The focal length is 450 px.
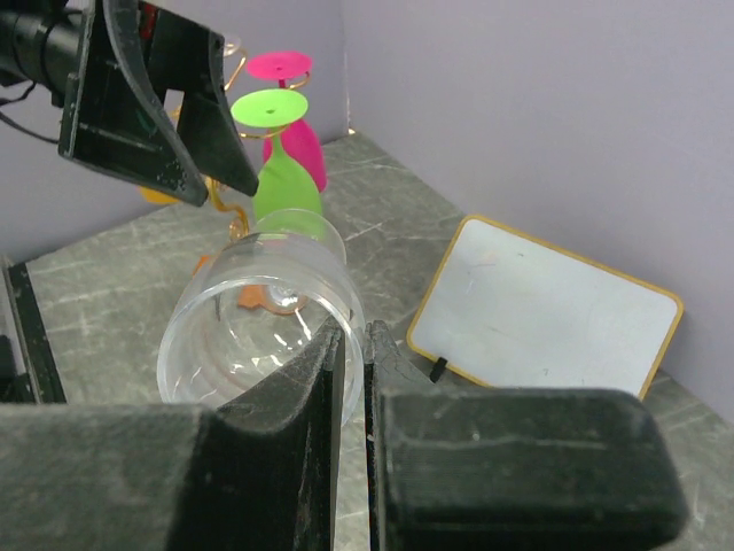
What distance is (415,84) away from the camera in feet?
2.657

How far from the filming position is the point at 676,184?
1.689 ft

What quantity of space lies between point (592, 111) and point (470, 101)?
0.212 m

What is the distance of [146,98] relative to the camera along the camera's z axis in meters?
0.259

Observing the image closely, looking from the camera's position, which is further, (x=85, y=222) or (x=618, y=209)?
(x=85, y=222)

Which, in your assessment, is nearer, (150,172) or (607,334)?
(150,172)

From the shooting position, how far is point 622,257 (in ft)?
2.034

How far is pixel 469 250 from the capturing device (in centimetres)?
63.6

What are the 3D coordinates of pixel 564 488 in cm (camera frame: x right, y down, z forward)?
(1.3, 1.5, 3.1)

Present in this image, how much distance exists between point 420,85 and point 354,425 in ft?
1.905

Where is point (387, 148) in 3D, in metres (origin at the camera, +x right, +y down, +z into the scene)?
(0.025, -0.269, 0.982)

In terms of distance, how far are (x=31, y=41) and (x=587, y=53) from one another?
0.544m

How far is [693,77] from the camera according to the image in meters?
0.452

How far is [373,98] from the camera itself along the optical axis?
0.936 metres

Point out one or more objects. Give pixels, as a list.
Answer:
- pink glass (304, 155)
- green glass (270, 185)

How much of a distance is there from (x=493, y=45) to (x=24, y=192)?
2.560ft

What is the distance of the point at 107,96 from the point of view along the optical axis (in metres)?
0.260

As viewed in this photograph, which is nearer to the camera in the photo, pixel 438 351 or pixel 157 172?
pixel 157 172
